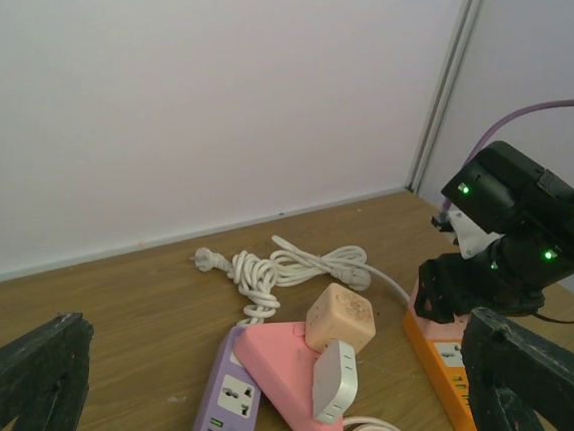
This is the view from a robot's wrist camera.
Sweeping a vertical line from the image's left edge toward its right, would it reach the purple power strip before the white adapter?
yes
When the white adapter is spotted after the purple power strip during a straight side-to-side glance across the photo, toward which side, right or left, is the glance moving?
right
